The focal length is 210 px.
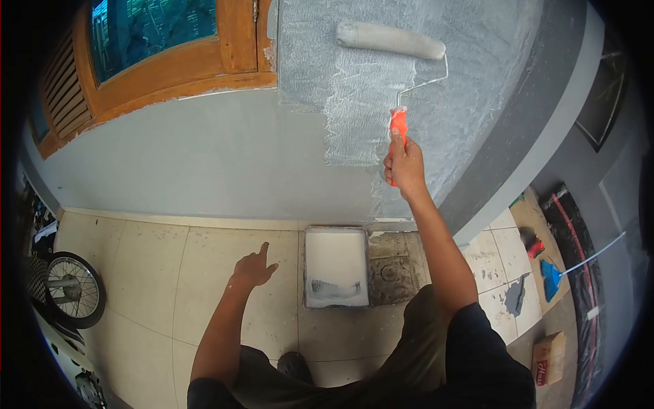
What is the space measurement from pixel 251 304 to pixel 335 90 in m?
0.838

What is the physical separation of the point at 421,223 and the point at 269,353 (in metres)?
0.739

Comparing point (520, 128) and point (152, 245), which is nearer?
point (520, 128)

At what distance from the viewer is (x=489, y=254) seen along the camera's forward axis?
1061mm

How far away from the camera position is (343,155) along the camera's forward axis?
0.636m

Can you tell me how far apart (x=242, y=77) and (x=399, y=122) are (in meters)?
0.377

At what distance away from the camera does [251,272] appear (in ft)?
1.406

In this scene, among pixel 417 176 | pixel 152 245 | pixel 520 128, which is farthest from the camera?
pixel 152 245

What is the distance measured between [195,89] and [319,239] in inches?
29.47

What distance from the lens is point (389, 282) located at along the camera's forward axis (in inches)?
34.28

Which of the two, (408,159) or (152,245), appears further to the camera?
(152,245)

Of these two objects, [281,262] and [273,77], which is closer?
[273,77]

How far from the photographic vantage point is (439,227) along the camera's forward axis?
33.6 cm

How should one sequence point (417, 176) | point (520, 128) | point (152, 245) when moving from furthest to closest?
point (152, 245)
point (520, 128)
point (417, 176)

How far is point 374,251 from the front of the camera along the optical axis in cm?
95.9

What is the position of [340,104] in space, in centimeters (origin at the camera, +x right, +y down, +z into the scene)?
(1.2, -24.9, 49.2)

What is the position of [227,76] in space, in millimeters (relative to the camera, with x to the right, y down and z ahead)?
(-264, -306, 389)

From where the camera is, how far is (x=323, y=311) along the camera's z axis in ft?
2.449

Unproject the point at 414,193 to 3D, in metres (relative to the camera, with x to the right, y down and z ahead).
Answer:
(0.136, -0.015, 0.344)

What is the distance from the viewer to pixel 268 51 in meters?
0.357

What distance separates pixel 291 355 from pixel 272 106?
0.811 meters

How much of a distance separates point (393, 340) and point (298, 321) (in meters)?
0.410

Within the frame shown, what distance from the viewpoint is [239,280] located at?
397mm
